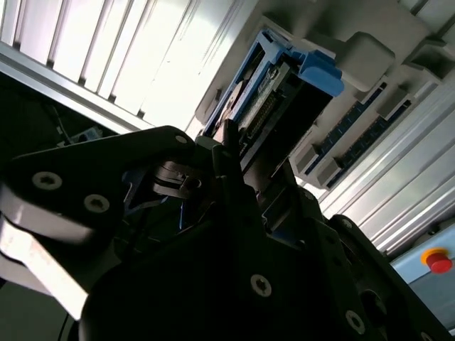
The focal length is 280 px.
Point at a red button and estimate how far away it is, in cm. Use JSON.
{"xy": [439, 261], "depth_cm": 39.4}
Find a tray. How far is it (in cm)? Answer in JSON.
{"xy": [370, 50], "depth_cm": 17.8}
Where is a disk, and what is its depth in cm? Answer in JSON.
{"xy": [284, 81], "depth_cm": 12.6}
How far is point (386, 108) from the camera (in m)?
0.324
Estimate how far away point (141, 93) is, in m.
0.350
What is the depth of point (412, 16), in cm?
28.8
